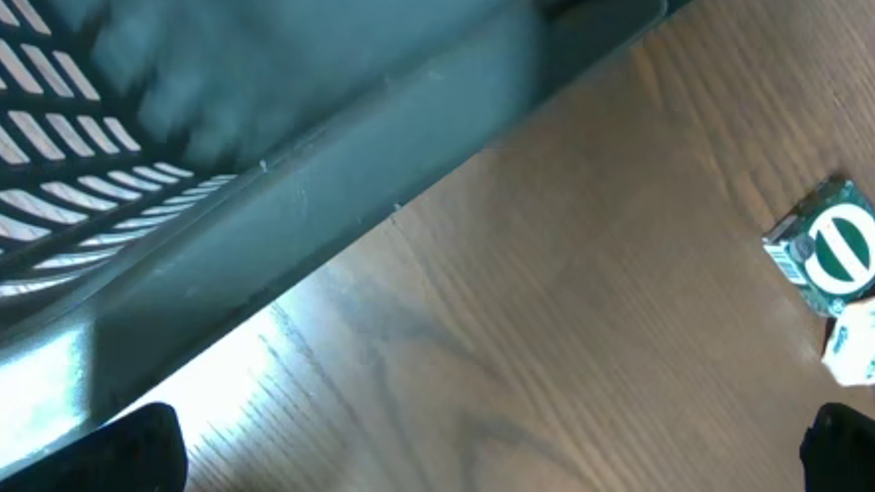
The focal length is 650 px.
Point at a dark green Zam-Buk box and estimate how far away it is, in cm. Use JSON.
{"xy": [830, 245], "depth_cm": 39.7}
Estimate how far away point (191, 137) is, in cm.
34.5
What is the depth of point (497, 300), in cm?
38.5
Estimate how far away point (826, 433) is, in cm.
8.8
